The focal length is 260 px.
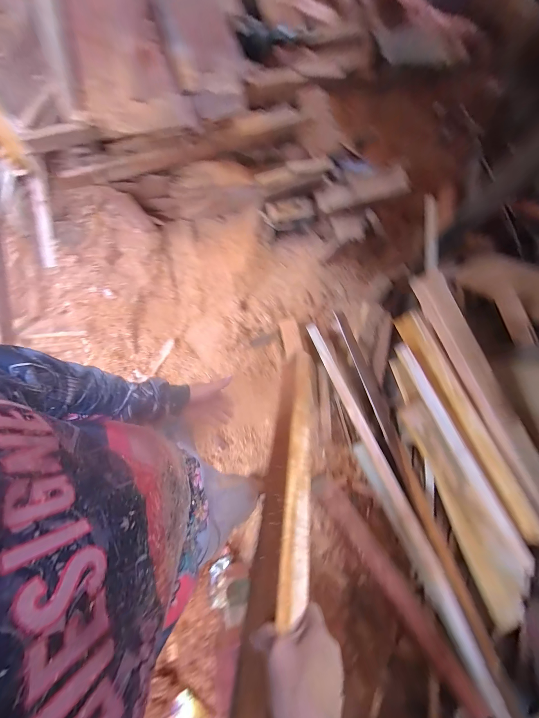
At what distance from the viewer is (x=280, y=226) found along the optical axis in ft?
3.878

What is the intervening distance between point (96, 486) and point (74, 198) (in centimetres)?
198.4

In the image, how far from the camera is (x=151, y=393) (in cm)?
48.4

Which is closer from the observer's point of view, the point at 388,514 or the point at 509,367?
the point at 509,367

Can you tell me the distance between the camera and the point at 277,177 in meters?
1.010

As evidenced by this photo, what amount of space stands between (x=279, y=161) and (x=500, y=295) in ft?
3.599

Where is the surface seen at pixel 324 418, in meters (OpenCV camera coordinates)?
(0.266, 0.287, 1.267)

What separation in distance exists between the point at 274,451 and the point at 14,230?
1825 mm

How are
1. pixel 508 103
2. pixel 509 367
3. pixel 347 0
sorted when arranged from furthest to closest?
pixel 347 0 > pixel 508 103 > pixel 509 367

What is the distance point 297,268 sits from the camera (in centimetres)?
136.5

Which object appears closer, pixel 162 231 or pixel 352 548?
pixel 352 548

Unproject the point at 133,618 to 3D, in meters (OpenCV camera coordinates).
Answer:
(-0.103, 0.197, 0.199)

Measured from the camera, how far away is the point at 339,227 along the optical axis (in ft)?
3.845

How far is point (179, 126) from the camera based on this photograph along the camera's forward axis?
3.064ft

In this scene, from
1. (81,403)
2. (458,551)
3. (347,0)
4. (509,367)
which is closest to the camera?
(81,403)

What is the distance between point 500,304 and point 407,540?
1064 millimetres

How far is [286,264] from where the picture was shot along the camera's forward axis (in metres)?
1.371

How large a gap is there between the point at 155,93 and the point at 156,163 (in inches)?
7.96

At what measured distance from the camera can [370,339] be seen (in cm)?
125.6

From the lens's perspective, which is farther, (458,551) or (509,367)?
(458,551)

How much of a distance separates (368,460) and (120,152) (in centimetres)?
165.7

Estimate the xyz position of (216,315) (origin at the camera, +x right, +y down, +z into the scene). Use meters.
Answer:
(-0.279, -0.227, 1.384)

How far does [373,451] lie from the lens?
1.237 metres
